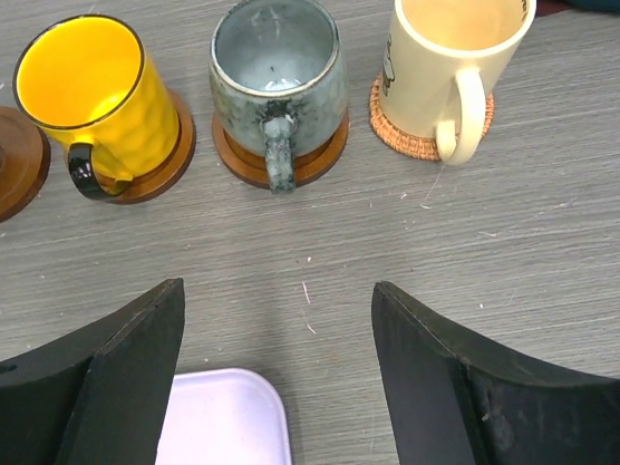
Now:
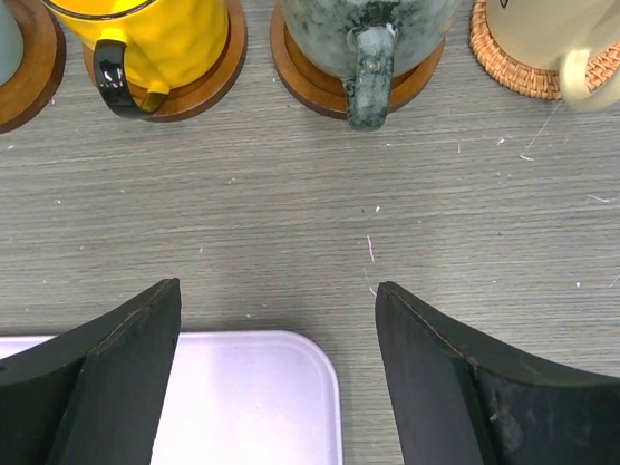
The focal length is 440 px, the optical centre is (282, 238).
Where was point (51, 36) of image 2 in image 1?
[38, 145]
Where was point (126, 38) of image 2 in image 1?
[93, 140]
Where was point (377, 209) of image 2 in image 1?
[308, 259]
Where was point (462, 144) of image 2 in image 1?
[373, 200]
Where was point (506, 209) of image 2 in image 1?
[414, 249]
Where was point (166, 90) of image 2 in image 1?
[130, 178]
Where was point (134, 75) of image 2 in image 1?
[102, 168]
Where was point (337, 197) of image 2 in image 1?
[275, 252]
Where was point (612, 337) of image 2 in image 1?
[516, 348]
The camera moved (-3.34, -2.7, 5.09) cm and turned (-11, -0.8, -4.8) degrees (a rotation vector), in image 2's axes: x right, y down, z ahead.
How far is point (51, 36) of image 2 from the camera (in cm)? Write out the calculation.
Match in image 1: (38, 145)
Lens distortion: small
Corrected for the turn = (38, 145) rotated by (11, 0.8, 4.8) degrees = (43, 31)
Disparity in x = 43 - 51 = -8 px, too small to triangulate
Estimated depth: about 29.1 cm
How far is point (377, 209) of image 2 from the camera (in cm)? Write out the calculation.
Match in image 1: (308, 259)
Lens distortion: small
Corrected for the turn = (308, 259) rotated by (11, 0.8, 4.8) degrees = (316, 177)
Disparity in x = 316 - 377 = -61 px
Pixels from centre = 316 - 282 = 34 px
Depth = (focal length * move right - pixels from centre * move ahead) / disparity = (440 * (-3.34) - 34 * 5.09) / (-61) = (-1469.6 - 173.06) / (-61) = -1642.66 / (-61) = 26.9 cm
